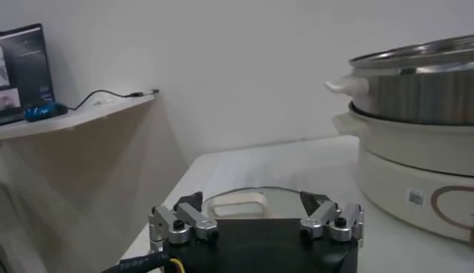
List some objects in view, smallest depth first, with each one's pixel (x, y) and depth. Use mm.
stainless steel steamer pot: [431, 83]; 246 mm
white electric cooker: [411, 113]; 272 mm
blue computer mouse: [42, 110]; 499 mm
black monitor: [26, 81]; 732 mm

